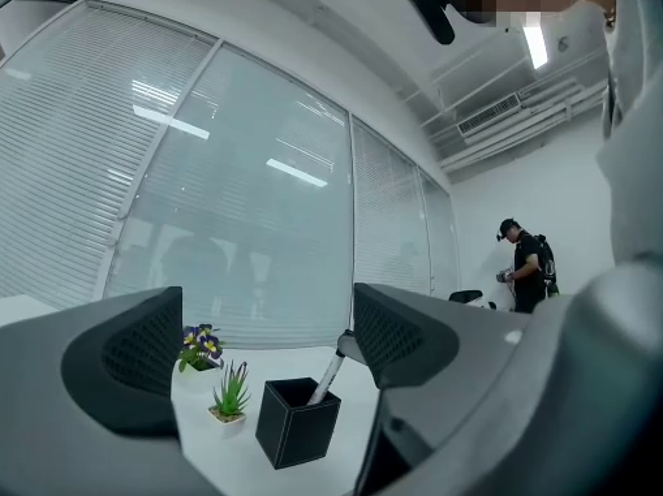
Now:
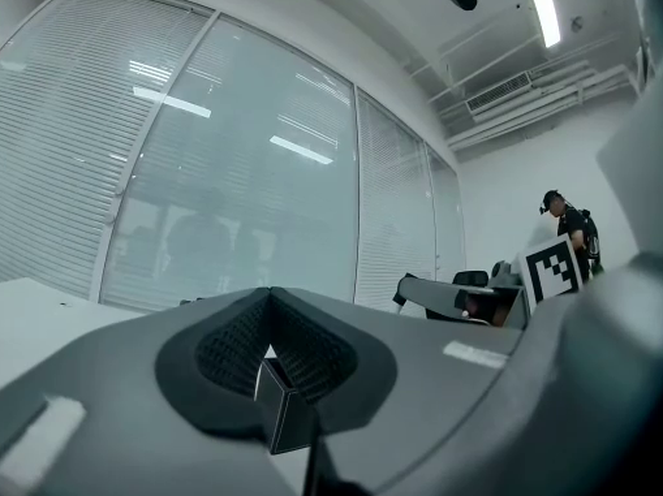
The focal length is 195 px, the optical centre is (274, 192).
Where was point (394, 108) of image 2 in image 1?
[387, 133]
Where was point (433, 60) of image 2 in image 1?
[424, 86]
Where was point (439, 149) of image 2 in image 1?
[431, 171]
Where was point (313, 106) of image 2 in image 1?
[309, 131]
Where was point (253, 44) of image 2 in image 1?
[254, 71]
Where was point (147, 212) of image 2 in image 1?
[142, 231]
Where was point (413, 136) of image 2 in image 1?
[406, 160]
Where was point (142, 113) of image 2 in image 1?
[149, 134]
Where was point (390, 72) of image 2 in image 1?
[383, 97]
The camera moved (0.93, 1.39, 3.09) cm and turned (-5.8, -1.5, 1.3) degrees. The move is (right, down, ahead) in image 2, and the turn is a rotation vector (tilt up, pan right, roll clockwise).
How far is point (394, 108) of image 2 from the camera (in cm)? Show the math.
Match in image 1: (387, 133)
Lens distortion: too large to triangulate
Depth by eye ≈ 156.6 cm
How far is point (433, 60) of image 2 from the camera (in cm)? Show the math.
Match in image 1: (424, 86)
Lens distortion: too large to triangulate
Depth by eye ≈ 168.4 cm
